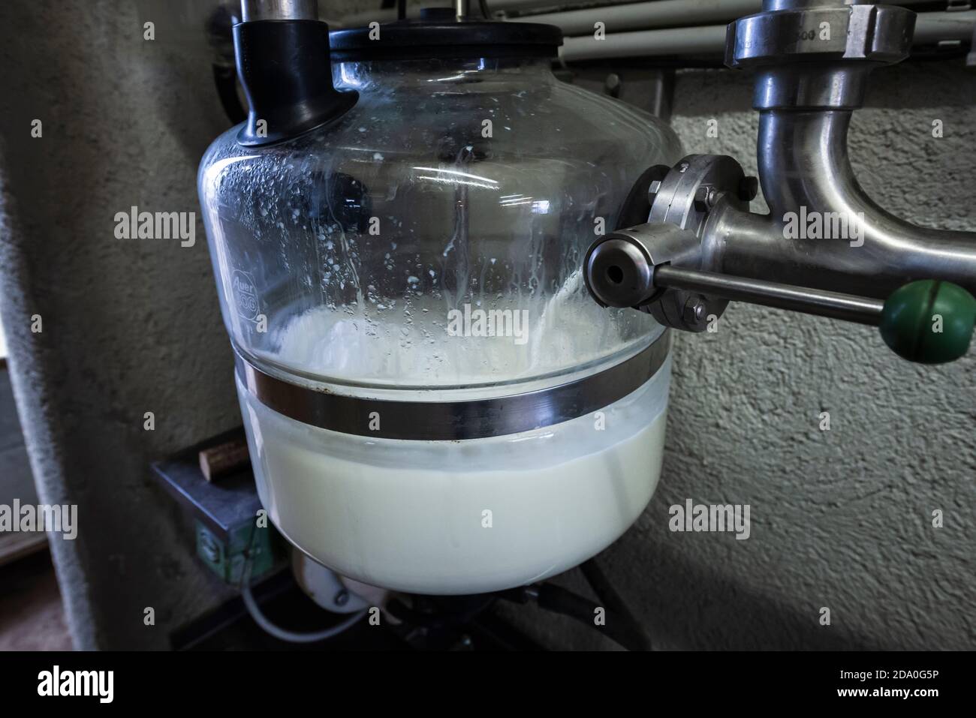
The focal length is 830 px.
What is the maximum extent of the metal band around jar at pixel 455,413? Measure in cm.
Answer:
around 29.9 cm
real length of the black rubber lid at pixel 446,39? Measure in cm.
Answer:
around 16.3 cm
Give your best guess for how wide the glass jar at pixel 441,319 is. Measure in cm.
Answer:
around 31.2 cm
